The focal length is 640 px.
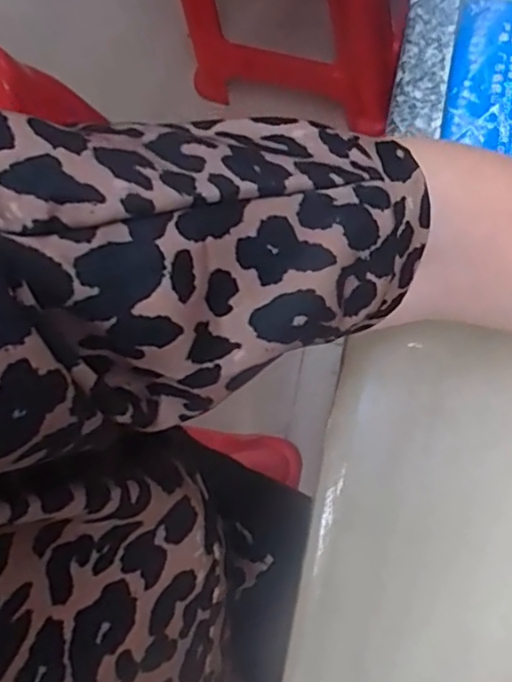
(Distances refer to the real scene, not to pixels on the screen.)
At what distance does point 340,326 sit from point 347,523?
0.146 meters

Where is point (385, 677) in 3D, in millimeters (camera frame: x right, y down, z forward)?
(66, 161, 314)

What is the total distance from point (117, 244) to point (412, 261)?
0.380ft

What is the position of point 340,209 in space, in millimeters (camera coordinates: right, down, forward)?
(30, -46, 214)

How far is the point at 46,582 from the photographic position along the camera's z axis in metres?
0.221

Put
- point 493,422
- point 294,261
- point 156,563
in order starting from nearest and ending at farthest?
point 294,261 < point 156,563 < point 493,422

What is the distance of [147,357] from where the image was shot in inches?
7.63

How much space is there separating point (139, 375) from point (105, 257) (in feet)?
0.146

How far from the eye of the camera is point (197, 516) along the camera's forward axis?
26.7 cm

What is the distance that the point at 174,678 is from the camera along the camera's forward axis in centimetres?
26.6

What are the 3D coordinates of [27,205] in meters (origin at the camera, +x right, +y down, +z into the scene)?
(-0.053, -0.034, 0.171)

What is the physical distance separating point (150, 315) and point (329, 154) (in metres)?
0.089

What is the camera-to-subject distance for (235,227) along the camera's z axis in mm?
197

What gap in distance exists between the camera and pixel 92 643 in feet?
0.779

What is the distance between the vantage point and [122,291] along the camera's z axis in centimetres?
18.0

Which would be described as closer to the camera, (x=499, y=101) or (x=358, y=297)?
(x=358, y=297)

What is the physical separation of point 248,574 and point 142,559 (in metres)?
0.206

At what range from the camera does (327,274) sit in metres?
0.211

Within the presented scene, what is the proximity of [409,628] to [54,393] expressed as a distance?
235mm

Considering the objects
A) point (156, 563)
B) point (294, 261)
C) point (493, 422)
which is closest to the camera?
point (294, 261)

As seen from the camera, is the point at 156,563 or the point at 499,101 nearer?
the point at 156,563

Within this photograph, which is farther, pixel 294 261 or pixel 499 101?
pixel 499 101

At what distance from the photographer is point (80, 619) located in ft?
0.766
